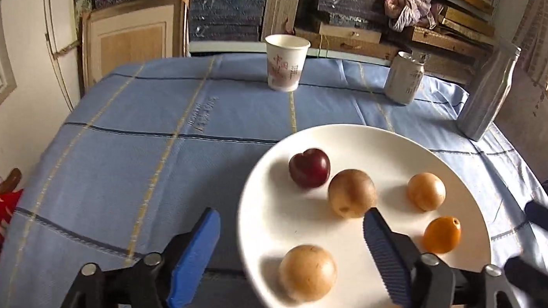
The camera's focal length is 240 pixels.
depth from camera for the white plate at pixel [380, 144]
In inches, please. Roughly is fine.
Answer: It's roughly 11 in from the lens.
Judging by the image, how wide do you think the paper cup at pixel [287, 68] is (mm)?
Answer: About 62 mm across.
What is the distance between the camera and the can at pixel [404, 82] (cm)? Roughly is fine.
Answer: About 39 cm from the camera.
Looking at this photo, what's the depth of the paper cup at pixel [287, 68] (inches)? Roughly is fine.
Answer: 14 in or so.
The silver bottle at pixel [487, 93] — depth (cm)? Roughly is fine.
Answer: The camera is 32 cm from the silver bottle at pixel [487, 93].
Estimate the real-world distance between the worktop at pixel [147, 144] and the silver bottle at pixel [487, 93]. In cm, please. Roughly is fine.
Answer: roughly 56 cm
